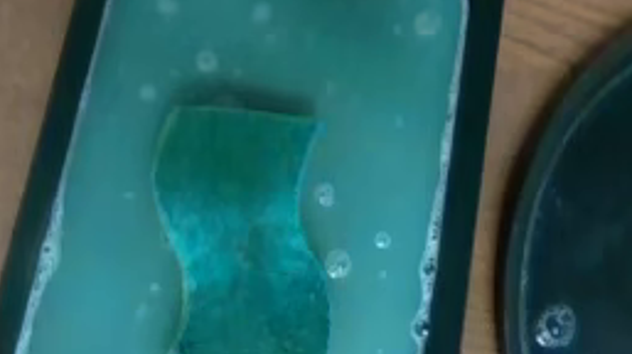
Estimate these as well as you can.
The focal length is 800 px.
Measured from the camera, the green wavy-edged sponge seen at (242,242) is 35 centimeters away.
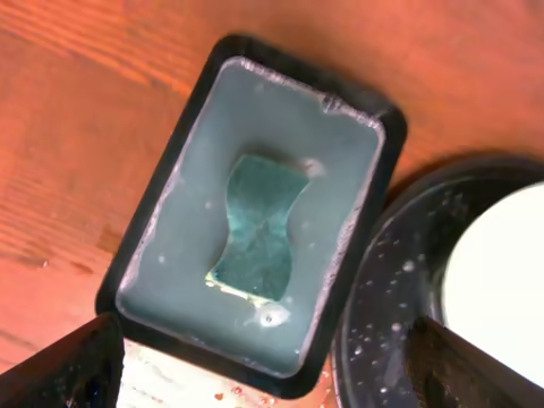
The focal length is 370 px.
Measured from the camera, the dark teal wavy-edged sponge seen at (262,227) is 32 centimeters away.
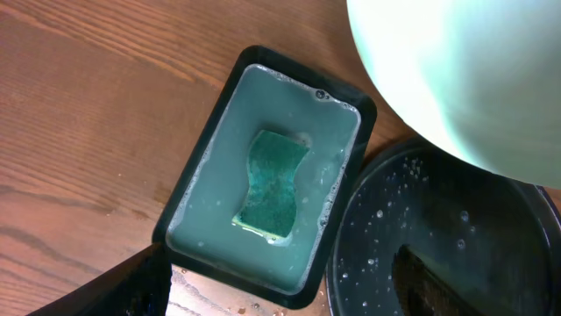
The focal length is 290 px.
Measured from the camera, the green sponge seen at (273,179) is 34 centimeters away.
